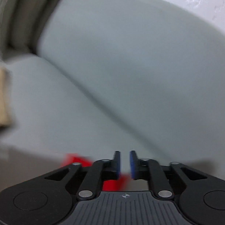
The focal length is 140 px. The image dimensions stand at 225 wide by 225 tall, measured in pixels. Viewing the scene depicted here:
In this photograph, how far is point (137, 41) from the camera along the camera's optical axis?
0.274 meters

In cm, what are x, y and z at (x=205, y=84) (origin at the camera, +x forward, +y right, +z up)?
(21.6, 17.9, 5.8)

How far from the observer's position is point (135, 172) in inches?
3.36

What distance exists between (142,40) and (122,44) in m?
0.048

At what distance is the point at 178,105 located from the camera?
0.835 ft

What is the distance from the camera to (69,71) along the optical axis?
0.392 m

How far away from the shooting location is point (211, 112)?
21.9 cm

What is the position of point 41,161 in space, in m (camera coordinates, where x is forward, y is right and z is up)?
(0.205, -0.127, -0.082)

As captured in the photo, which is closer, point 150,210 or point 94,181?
point 150,210

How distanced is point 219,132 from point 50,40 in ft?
1.990

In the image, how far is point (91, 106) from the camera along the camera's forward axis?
1.020ft

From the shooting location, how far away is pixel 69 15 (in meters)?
0.370

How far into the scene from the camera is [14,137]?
217mm

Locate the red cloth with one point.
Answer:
[111,183]

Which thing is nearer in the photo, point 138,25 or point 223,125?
point 223,125

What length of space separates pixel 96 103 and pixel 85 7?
1.037 ft

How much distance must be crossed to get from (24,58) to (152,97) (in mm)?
467

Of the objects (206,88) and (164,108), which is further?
(164,108)
